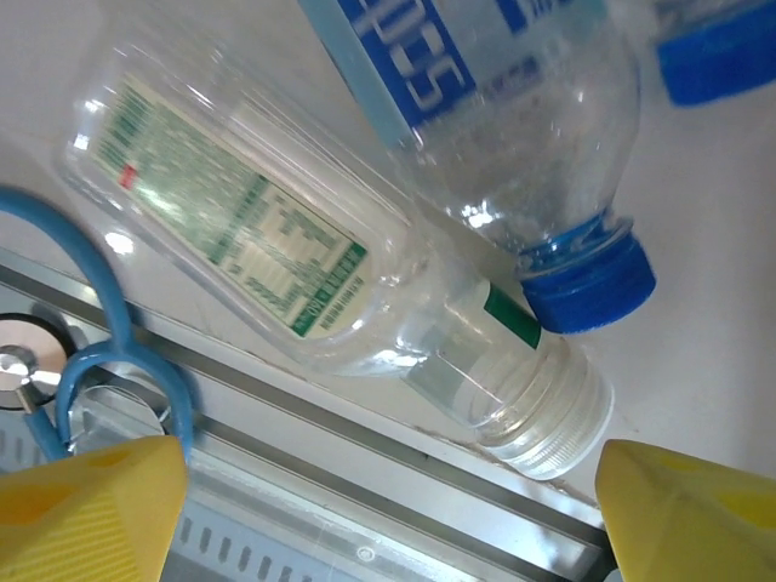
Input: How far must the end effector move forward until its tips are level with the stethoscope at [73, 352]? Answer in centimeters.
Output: 11.1 cm
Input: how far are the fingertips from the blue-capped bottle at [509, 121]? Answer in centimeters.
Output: 7.3 cm
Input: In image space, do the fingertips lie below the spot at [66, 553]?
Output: no
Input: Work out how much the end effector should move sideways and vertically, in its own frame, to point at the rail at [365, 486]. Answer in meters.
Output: left 0.011 m / down 0.094 m
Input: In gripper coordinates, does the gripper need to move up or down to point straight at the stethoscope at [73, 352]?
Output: down
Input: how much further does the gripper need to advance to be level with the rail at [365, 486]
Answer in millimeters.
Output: 75 mm
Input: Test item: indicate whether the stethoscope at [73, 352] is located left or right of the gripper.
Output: left
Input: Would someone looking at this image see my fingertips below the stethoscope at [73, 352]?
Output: yes
